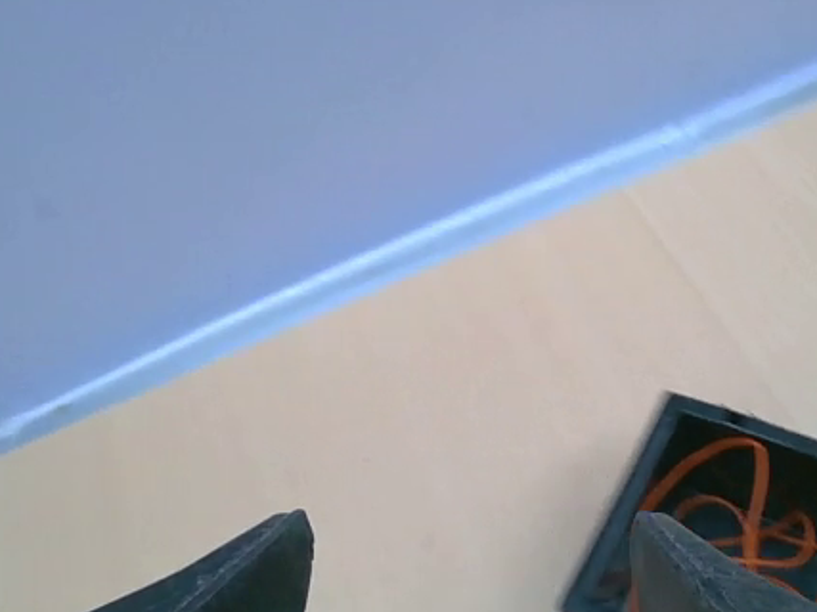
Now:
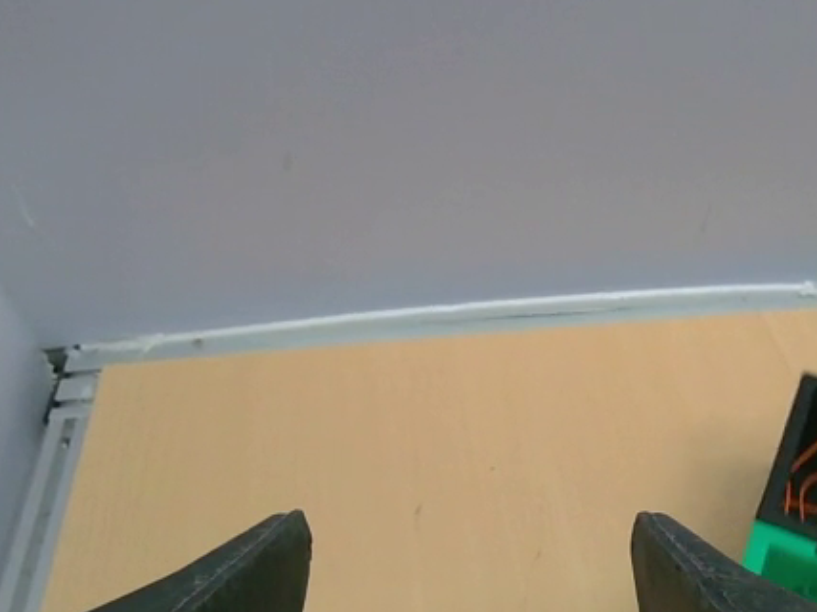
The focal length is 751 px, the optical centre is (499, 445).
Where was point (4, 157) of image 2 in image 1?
out of view
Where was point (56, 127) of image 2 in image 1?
out of view
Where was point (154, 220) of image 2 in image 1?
out of view
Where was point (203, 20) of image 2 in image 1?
out of view
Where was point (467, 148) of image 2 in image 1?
[230, 128]
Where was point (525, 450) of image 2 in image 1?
[399, 430]
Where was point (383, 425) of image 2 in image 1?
[254, 446]
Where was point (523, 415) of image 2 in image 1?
[392, 392]
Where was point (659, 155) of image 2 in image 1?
[445, 61]
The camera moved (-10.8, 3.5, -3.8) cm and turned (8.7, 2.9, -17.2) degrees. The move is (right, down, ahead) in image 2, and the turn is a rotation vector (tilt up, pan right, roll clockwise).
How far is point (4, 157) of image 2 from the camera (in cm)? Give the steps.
Same point in image 1: out of view, so can't triangulate
Estimated depth ≈ 45.7 cm
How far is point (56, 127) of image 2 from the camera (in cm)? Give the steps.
Same point in image 1: out of view, so can't triangulate
Estimated depth ≈ 44.8 cm
